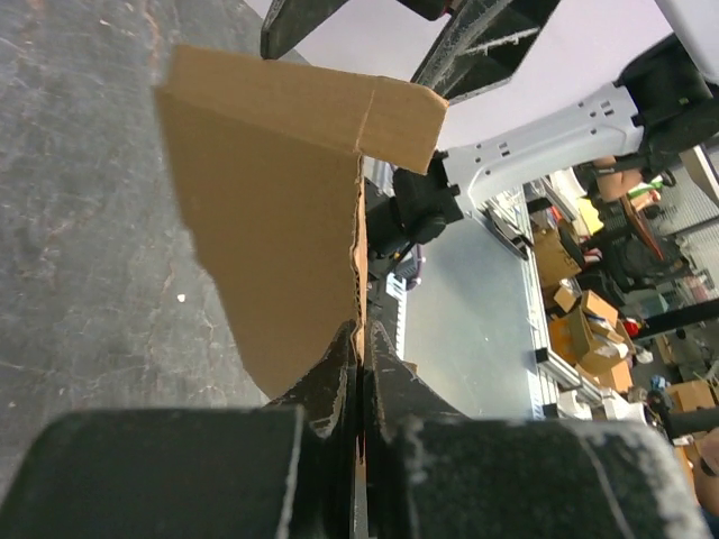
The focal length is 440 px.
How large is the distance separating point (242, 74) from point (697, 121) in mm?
432

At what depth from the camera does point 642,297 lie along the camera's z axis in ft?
12.634

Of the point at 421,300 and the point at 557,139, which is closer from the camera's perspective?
the point at 557,139

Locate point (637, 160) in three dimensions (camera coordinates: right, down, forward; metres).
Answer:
(0.296, -0.121, 0.477)

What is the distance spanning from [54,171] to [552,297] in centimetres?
322.2

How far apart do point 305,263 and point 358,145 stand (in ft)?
0.187

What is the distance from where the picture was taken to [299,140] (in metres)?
0.152

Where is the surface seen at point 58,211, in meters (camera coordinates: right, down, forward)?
(-0.232, -0.044, 0.329)

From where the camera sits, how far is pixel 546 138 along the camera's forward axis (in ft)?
1.501

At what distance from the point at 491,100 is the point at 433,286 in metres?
0.344

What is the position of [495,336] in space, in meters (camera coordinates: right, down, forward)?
(0.228, 0.116, 0.774)

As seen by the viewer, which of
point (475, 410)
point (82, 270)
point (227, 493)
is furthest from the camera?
point (82, 270)

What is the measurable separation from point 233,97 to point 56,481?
16.8 centimetres

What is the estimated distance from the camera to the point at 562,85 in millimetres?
733

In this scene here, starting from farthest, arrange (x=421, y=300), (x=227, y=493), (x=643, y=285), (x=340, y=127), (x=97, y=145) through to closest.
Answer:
(x=643, y=285) → (x=421, y=300) → (x=97, y=145) → (x=340, y=127) → (x=227, y=493)

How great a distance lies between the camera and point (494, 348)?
75.1cm

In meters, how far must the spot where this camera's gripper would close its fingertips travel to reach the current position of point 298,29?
0.118

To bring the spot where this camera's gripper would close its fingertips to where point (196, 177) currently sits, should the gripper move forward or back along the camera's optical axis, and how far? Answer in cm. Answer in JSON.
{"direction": "forward", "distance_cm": 4.8}

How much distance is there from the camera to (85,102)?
14.94 inches

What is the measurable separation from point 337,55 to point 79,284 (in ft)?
1.798

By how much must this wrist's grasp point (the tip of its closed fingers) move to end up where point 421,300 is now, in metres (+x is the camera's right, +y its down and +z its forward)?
(0.083, 0.024, 0.495)

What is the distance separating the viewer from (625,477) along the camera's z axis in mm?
30

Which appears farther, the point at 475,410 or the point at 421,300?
the point at 421,300

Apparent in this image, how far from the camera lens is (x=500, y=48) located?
0.188 m

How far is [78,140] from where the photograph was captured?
1.185ft

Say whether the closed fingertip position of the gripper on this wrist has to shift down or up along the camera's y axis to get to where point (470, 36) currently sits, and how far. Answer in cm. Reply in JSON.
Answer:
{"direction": "up", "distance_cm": 9.9}

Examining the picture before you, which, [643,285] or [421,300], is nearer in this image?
[421,300]
